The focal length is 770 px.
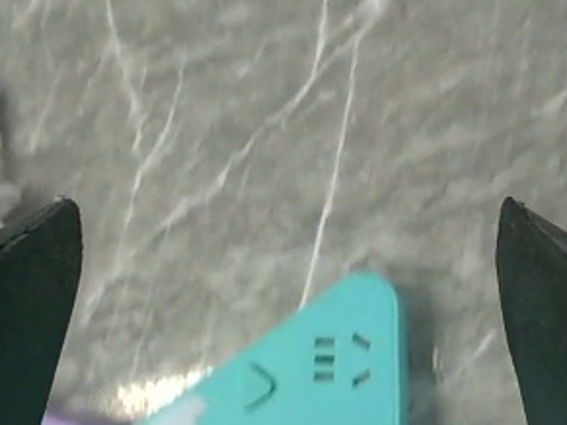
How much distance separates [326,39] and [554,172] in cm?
13.0

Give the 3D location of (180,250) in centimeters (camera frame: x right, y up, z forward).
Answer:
(-5.0, -1.8, 37.7)

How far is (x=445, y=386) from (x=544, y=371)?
19.9 cm

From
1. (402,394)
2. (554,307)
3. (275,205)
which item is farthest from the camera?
(275,205)

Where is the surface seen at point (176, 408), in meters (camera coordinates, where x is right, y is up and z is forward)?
(-0.041, -0.075, 0.308)

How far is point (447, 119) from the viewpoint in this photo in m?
0.339

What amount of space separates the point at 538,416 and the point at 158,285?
0.273 metres

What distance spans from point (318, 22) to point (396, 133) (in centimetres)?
7.6

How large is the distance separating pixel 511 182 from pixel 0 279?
0.248 metres

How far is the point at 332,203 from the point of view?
0.351m

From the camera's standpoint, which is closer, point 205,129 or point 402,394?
point 402,394

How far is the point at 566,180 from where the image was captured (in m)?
0.312

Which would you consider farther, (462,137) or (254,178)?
(254,178)

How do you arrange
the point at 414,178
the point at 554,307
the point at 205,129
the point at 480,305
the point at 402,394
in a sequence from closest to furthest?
the point at 554,307 → the point at 402,394 → the point at 480,305 → the point at 414,178 → the point at 205,129

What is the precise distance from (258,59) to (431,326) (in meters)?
0.160

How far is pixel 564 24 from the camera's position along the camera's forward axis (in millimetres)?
328

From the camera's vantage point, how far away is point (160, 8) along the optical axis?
0.423 meters

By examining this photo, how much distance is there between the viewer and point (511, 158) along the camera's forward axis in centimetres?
32.3

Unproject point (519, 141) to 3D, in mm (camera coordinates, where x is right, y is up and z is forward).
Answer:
(101, 31, 323)

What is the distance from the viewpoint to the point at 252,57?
0.390 m

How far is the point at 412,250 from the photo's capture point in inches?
13.03

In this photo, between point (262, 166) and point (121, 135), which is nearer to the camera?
point (262, 166)

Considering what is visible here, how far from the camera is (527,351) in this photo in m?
0.130
